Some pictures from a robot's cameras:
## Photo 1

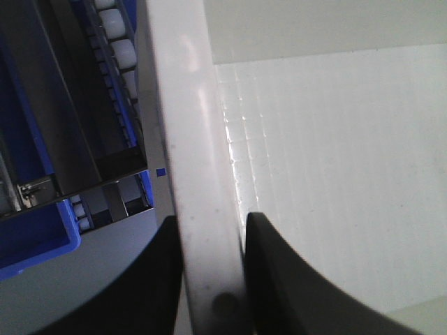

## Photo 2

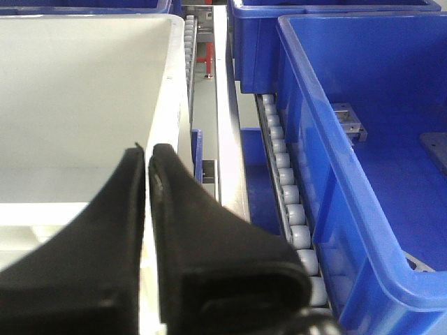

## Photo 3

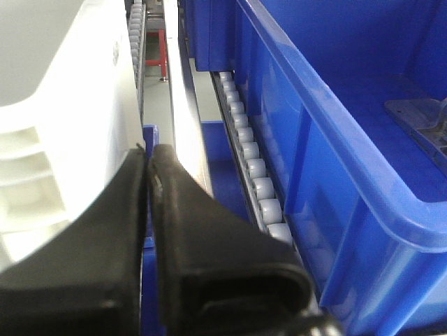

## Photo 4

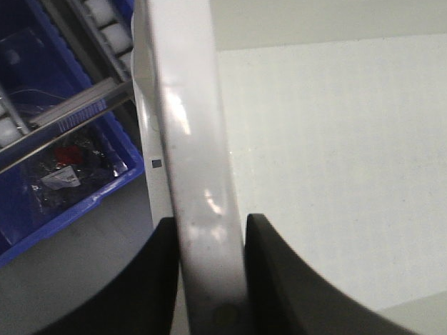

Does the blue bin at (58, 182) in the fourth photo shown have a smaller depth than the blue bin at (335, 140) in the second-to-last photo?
No
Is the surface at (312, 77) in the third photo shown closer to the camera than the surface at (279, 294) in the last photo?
No
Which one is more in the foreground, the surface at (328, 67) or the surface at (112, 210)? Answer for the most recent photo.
surface at (328, 67)
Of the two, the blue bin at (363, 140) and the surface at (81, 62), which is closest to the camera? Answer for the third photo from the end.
surface at (81, 62)
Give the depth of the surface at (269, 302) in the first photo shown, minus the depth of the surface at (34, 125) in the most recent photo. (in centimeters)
-31.0
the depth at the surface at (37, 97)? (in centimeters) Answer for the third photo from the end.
39.1
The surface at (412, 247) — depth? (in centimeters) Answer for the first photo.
35.8
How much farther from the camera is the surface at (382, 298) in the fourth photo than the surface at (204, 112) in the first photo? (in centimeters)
24.0
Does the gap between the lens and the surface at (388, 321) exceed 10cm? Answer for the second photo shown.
Yes
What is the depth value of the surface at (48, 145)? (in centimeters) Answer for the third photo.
14.1
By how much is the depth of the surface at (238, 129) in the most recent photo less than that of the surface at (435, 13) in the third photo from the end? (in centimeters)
21.8
